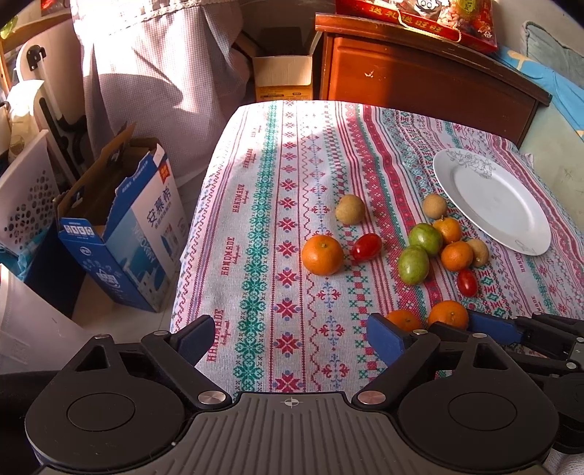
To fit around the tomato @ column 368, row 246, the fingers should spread 2 centimeters.
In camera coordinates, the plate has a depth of 31 centimeters.
